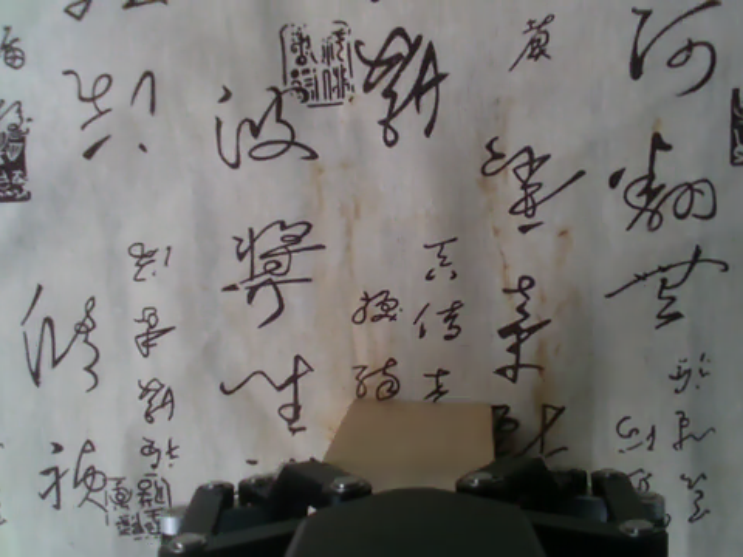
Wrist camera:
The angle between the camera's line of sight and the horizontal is 76°.
